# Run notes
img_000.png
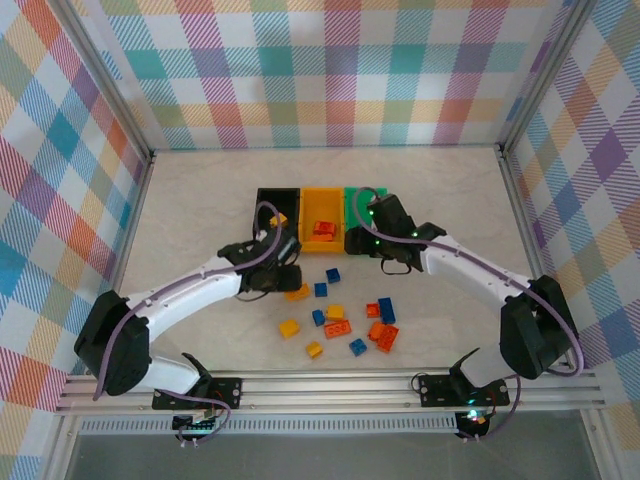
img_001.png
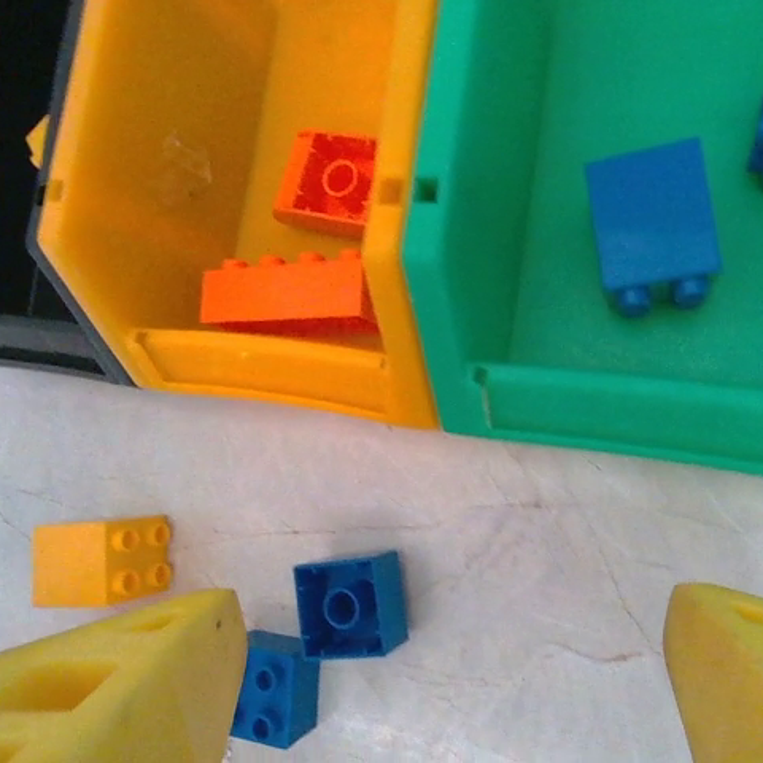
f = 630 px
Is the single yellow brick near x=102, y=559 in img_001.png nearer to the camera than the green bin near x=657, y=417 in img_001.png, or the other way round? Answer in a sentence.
Looking at the green bin near x=657, y=417 in img_001.png and the single yellow brick near x=102, y=559 in img_001.png, what sits nearer the lens is the green bin.

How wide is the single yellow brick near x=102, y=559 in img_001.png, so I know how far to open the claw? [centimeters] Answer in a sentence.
Edge to edge, the single yellow brick near x=102, y=559 in img_001.png spans 3.1 cm.

